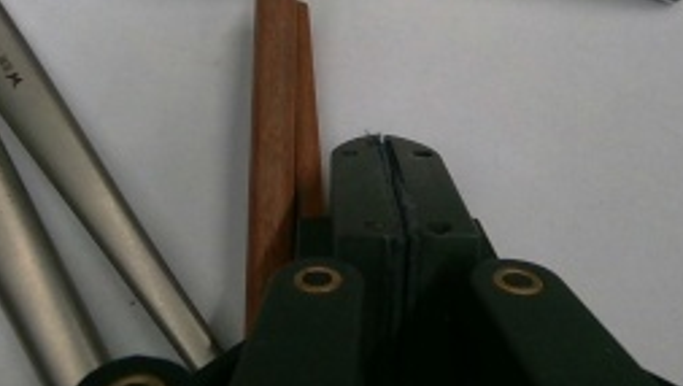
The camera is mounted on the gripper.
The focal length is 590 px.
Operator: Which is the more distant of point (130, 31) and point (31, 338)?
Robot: Seen from the camera, of point (130, 31) and point (31, 338) the further one is point (130, 31).
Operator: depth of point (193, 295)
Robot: Point (193, 295) appears at a camera distance of 108 millimetres.
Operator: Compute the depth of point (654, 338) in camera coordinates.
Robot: The estimated depth of point (654, 338) from the camera is 111 millimetres.
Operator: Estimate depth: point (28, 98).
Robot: The picture puts point (28, 98) at a depth of 114 millimetres.
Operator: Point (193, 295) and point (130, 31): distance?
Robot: The 3D distance between point (193, 295) and point (130, 31) comes to 59 millimetres.
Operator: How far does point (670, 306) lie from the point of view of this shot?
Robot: The range from the camera to point (670, 306) is 113 millimetres.
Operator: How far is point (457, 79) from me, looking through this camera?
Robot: Seen from the camera, point (457, 79) lies at a depth of 125 millimetres.
